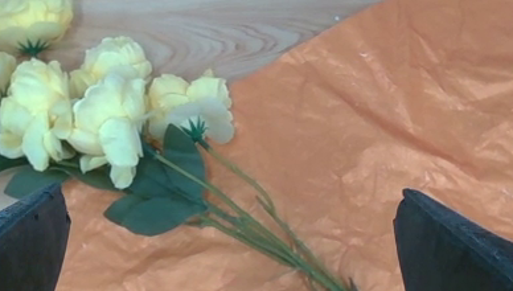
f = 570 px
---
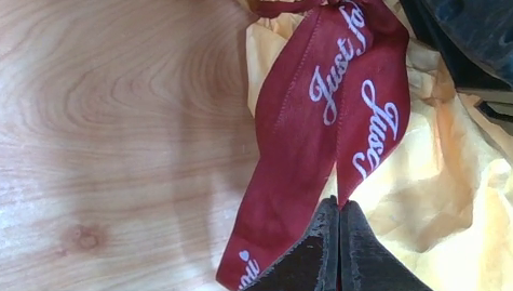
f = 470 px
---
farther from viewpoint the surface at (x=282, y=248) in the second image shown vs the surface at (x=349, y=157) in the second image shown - the surface at (x=282, y=248) in the second image shown
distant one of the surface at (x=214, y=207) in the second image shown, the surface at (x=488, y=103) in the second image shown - the surface at (x=214, y=207) in the second image shown
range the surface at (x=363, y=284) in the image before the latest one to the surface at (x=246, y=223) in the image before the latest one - 8.0 cm
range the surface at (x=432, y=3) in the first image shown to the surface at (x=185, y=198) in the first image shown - 22.8 cm
